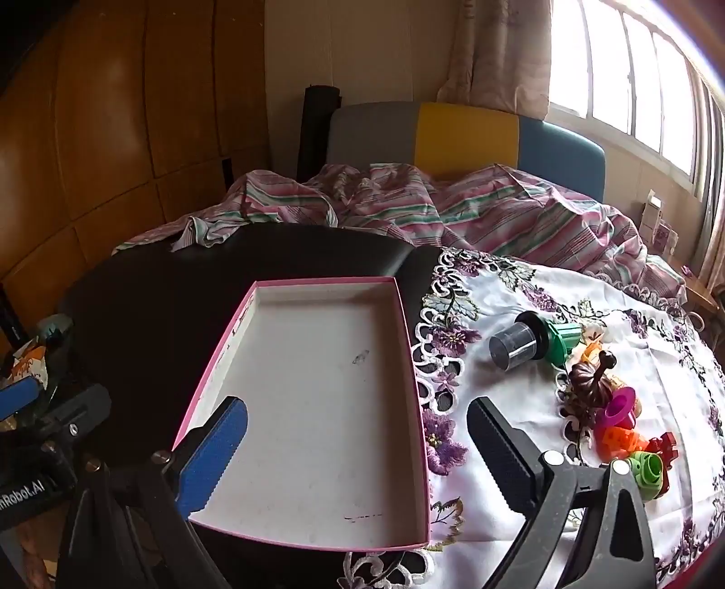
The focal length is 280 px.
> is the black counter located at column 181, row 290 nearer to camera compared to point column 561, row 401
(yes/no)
no
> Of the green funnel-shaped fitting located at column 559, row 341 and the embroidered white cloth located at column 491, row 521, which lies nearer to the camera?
the embroidered white cloth
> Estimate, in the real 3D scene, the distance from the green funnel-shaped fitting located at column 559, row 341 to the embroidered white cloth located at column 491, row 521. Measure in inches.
about 8.7 inches
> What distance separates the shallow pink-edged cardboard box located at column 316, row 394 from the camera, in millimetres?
about 253 millimetres
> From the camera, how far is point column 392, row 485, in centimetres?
about 18.1 centimetres
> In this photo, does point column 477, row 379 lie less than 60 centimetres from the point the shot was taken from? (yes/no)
yes
